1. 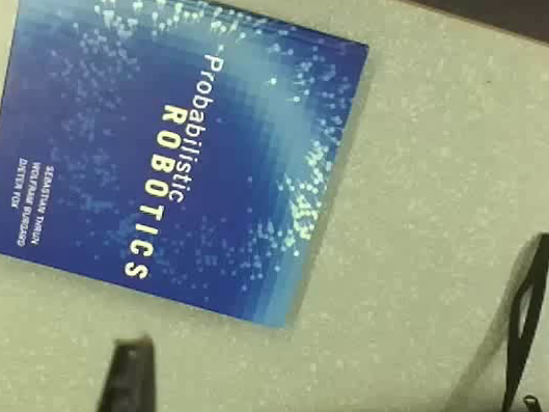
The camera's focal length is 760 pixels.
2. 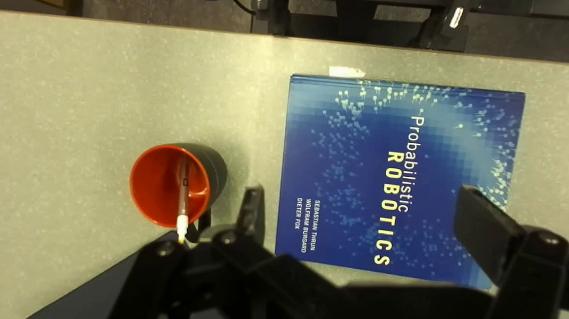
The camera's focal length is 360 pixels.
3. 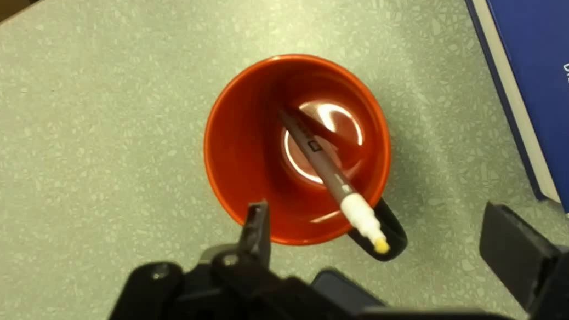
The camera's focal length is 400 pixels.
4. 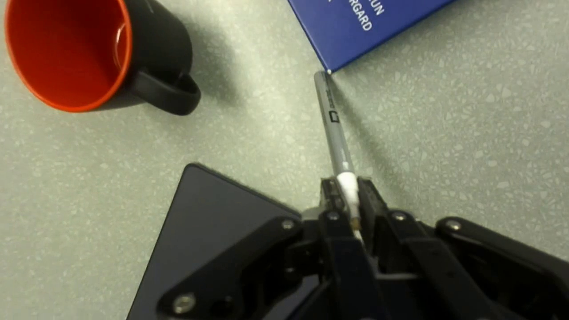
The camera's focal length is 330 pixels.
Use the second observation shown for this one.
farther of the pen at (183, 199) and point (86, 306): point (86, 306)
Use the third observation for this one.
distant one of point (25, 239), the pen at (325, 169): point (25, 239)
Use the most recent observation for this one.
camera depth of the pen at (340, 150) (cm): 18
